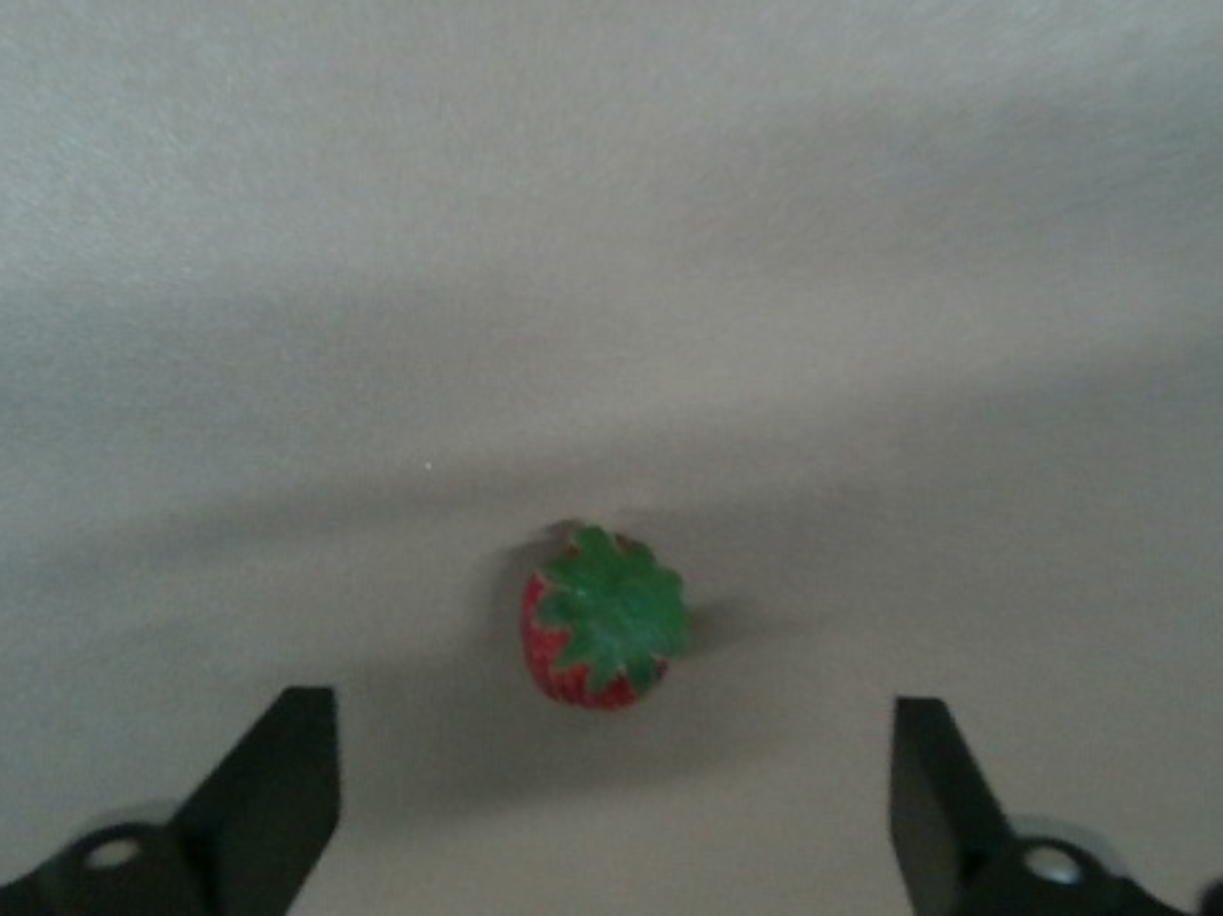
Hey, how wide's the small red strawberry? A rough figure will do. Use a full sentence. The estimated width of the small red strawberry is 0.03 m.
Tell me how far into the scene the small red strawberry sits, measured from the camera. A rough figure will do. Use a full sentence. The distance from the camera to the small red strawberry comes out to 0.18 m.
